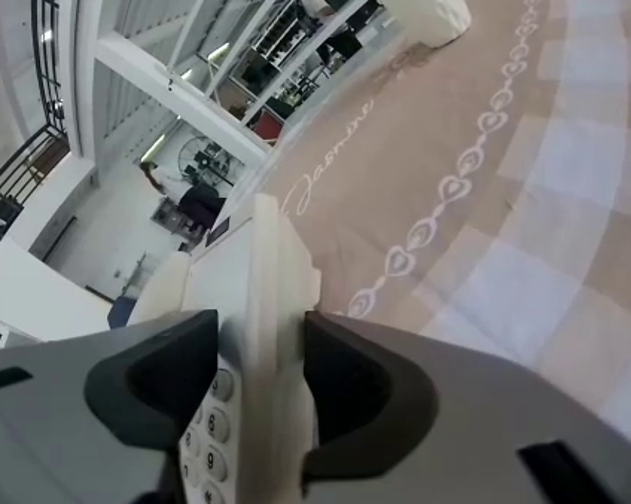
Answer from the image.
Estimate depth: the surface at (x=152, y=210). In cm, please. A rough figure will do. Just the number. 381
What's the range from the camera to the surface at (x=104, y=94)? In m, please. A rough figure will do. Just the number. 1.50
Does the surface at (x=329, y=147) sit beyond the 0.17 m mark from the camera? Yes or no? Yes
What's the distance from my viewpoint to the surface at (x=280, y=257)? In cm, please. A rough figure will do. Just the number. 11
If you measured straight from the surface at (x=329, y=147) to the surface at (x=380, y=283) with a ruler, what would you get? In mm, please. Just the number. 186
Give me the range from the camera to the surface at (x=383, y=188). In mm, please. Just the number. 157
